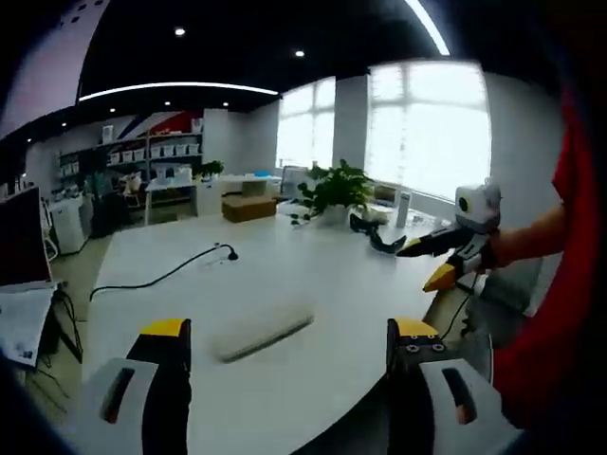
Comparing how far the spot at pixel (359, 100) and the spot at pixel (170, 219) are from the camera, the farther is the spot at pixel (170, 219).
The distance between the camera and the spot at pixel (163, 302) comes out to 42 cm.
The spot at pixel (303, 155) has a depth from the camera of 398 cm.
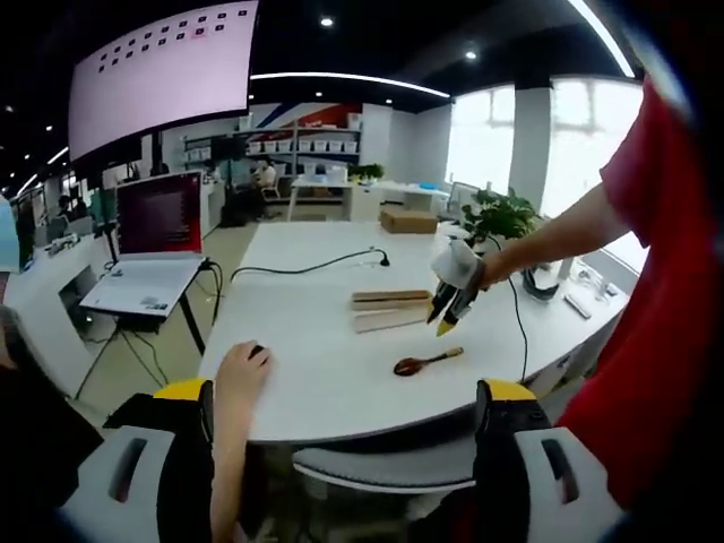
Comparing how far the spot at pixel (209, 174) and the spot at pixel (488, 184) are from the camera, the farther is the spot at pixel (209, 174).
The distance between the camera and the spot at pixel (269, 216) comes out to 436 cm.
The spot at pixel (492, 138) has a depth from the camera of 296 cm.
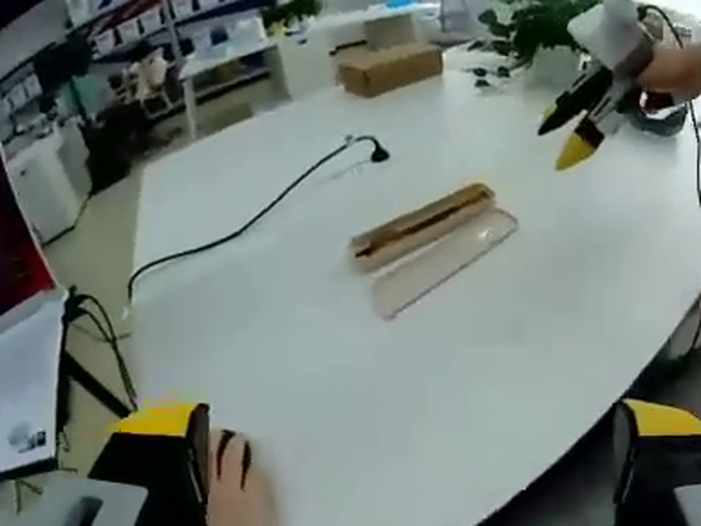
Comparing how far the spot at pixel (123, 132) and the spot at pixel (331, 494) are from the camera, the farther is the spot at pixel (123, 132).
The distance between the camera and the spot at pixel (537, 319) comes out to 40 cm.
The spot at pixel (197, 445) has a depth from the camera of 10 cm.
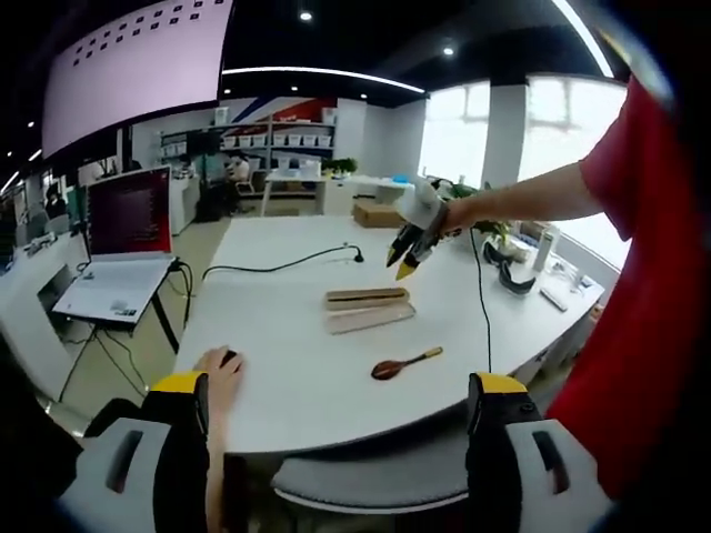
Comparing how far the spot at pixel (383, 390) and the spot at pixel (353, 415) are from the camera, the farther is the spot at pixel (383, 390).
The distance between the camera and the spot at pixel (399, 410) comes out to 35 cm.
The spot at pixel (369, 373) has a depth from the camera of 43 cm.
